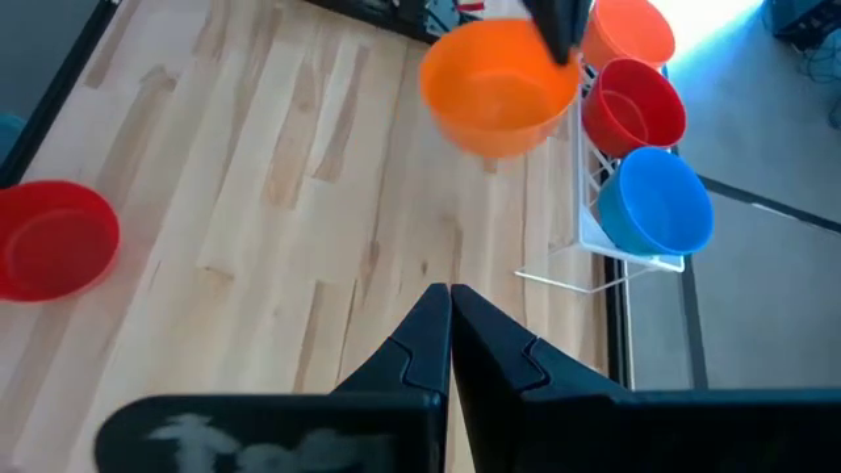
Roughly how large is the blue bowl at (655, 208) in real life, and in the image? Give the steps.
True span ≈ 12.2 cm
Edges: (598, 201), (708, 201)
Apparent span = 708 - 598 = 110 px
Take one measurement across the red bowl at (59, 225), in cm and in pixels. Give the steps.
True span ≈ 11.3 cm
Edges: (59, 181), (59, 297)
Apparent span = 297 - 181 = 116 px
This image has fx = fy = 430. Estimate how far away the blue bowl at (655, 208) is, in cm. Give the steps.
Depth = focal length · true span / apparent span = 430 · 12.2 / 110 = 47.7 cm
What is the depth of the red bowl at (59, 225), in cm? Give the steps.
Depth = focal length · true span / apparent span = 430 · 11.3 / 116 = 41.9 cm
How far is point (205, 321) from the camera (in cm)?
44.9
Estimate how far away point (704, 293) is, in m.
1.86
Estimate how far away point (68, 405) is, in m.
0.39
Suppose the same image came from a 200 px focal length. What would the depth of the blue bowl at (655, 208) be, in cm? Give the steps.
Depth = focal length · true span / apparent span = 200 · 12.2 / 110 = 22.2 cm
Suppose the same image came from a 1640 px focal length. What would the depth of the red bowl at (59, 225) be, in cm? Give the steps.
Depth = focal length · true span / apparent span = 1640 · 11.3 / 116 = 159.8 cm
